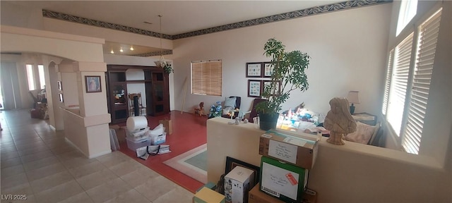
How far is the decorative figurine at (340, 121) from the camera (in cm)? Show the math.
Edge pixels: (339, 97), (339, 145)
Actual size ≈ 38.3 cm
Size in pixels = 145 - 97 = 48 px
Focal length ≈ 180 px
Depth = focal length × actual size / size in pixels = 180 × 38.3 / 48 = 143.6 cm
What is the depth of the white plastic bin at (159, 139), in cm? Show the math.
Edge pixels: (151, 141), (166, 137)
Actual size ≈ 34.0 cm
Size in pixels = √((166 - 151)² + (141 - 137)²) = 16 px
Depth = focal length × actual size / size in pixels = 180 × 34.0 / 16 = 382.5 cm
